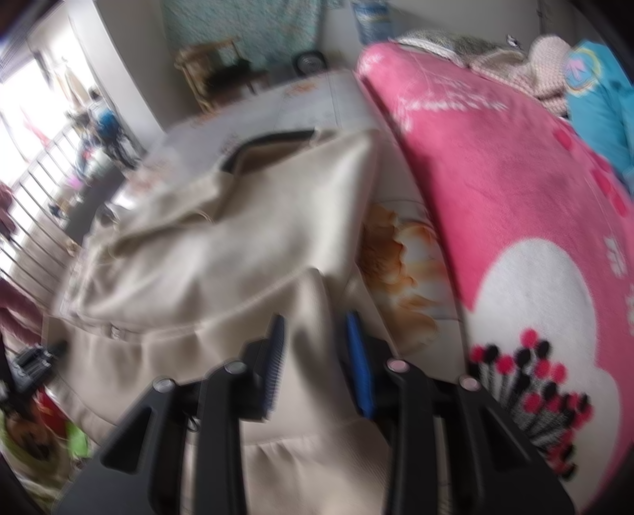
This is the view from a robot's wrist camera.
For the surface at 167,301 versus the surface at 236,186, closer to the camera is the surface at 167,301.
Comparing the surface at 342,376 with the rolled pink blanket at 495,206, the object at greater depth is the rolled pink blanket at 495,206.
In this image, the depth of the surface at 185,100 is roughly 143.9 cm.
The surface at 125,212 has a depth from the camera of 26.3 cm.
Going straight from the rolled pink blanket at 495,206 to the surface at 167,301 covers 26.3 cm.
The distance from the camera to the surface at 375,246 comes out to 16.3 cm.
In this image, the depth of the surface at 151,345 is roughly 16.5 cm.
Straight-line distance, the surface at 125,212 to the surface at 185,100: 187.5 cm.
